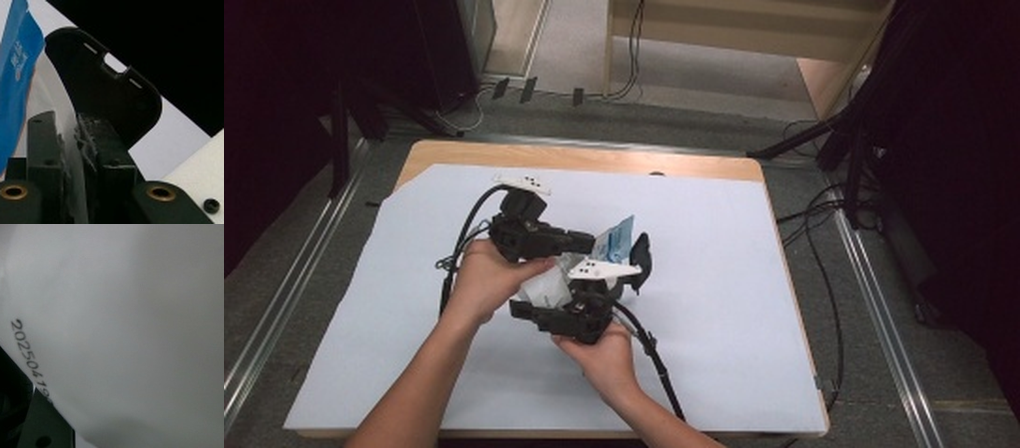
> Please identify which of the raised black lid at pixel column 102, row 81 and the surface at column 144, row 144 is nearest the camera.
raised black lid at pixel column 102, row 81
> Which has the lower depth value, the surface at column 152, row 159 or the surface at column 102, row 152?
surface at column 102, row 152
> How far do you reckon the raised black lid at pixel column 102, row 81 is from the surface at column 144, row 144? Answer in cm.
25.0
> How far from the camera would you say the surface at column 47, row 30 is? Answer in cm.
44.0
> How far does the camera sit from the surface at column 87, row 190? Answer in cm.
9.1
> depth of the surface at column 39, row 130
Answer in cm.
9.7
